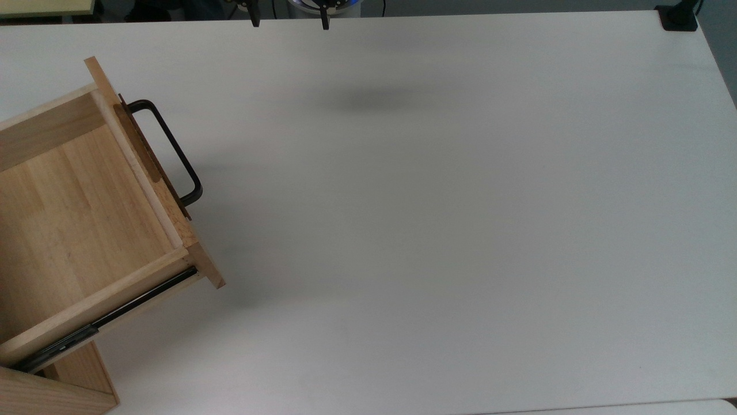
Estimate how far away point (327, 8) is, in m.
0.631
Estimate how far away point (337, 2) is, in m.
0.621
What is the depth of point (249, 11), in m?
0.650
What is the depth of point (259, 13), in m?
0.677
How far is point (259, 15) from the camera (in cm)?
67.8
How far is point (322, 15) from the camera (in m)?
0.645
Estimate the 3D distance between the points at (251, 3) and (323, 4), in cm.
9.3
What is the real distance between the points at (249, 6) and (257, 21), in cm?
2.7
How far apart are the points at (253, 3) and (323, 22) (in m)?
0.091
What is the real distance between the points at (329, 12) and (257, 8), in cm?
9.8
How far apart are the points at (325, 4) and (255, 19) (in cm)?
10.1
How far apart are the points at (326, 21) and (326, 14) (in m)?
0.011
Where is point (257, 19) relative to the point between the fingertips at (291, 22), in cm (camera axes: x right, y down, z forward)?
-4.4, -0.2, -0.6
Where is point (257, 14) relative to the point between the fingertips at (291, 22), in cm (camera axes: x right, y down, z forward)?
-4.3, -0.7, -0.7
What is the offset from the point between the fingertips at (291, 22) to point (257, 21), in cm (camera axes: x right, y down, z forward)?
-4.4, 0.2, -0.9
